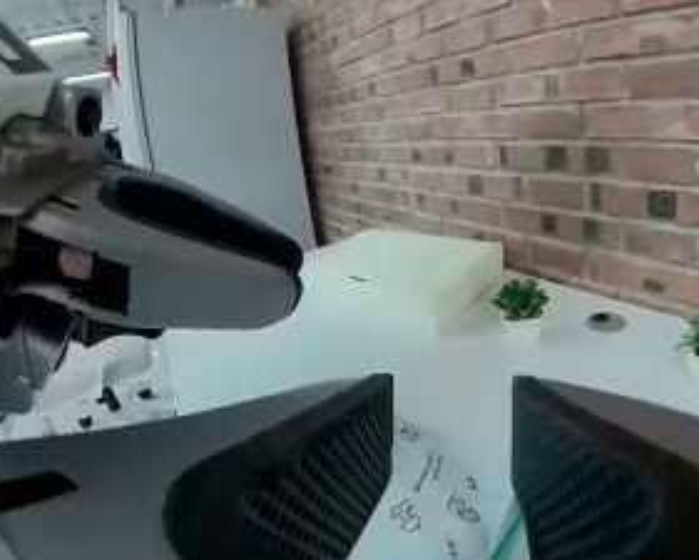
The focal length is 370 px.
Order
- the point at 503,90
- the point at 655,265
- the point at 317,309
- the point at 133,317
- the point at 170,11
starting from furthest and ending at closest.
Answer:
1. the point at 170,11
2. the point at 317,309
3. the point at 503,90
4. the point at 655,265
5. the point at 133,317

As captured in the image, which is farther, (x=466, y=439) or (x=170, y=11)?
(x=170, y=11)

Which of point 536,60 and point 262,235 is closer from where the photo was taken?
point 262,235

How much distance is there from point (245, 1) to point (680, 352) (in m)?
2.097

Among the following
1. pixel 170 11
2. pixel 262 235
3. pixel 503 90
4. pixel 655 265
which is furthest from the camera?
pixel 170 11

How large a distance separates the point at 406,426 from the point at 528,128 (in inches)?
19.99

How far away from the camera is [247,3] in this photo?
5.115 feet

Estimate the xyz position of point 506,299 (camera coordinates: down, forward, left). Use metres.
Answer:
(0.033, 0.482, -0.209)

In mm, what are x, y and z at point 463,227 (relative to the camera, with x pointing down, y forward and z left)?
(-112, 799, -251)

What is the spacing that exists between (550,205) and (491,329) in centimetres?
24.2

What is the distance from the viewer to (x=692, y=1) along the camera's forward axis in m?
0.244

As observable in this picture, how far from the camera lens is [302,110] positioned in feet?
4.640

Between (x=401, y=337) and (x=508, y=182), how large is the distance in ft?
1.132

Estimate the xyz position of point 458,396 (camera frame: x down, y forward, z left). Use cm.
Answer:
(14.4, 44.0, -12.5)

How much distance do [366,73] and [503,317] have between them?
780 mm

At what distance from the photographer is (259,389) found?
535 millimetres

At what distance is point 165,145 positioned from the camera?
1.150 metres

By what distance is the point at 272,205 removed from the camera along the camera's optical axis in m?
1.395

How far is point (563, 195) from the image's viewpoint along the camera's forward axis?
1.772ft

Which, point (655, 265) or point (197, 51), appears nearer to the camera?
point (655, 265)

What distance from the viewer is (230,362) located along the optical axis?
612 mm

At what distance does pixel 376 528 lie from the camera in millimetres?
282

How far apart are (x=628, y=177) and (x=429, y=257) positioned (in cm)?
37.6
